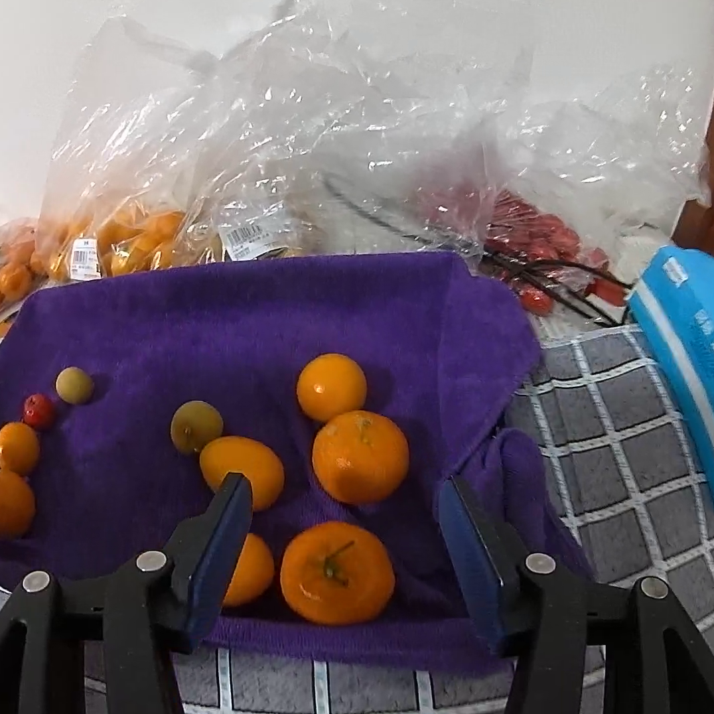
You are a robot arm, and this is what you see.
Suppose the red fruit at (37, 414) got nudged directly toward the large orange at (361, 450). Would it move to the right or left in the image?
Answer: right
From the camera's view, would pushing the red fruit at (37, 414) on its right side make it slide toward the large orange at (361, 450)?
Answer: no
